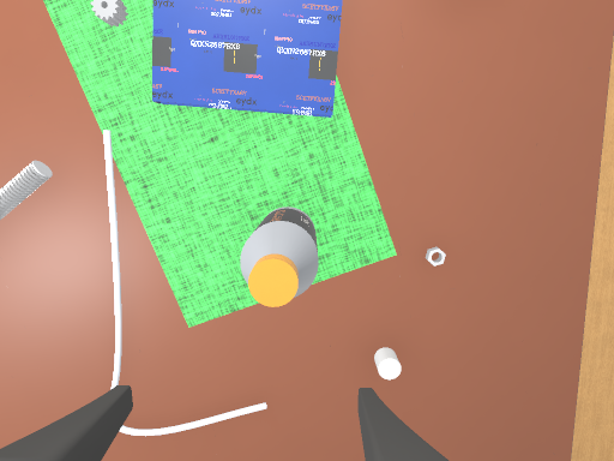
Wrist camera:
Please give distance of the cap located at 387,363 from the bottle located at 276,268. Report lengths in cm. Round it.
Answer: Going straight from the cap located at 387,363 to the bottle located at 276,268 covers 21 cm.
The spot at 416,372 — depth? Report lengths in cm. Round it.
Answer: The camera's distance to the spot at 416,372 comes out to 41 cm.
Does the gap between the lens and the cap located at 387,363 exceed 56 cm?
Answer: no
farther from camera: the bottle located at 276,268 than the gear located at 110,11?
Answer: no
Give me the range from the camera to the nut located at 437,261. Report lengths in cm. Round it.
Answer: Seen from the camera, the nut located at 437,261 lies at a depth of 38 cm.
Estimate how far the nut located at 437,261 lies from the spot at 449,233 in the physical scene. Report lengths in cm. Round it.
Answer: The Euclidean distance from the spot at 449,233 to the nut located at 437,261 measures 3 cm.
